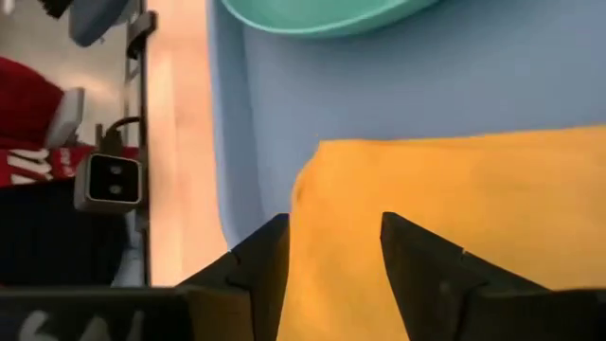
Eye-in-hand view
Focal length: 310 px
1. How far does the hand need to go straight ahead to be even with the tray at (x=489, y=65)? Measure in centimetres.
About 5.0 cm.
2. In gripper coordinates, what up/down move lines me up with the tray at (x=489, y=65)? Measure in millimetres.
Move 52 mm up.
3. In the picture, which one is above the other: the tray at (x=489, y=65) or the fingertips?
In the picture, the tray at (x=489, y=65) is above the fingertips.
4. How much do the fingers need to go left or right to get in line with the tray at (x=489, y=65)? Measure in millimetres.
Best guess: 73 mm right.
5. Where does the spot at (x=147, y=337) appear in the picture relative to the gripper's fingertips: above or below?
In the picture, the spot at (x=147, y=337) is below the gripper's fingertips.
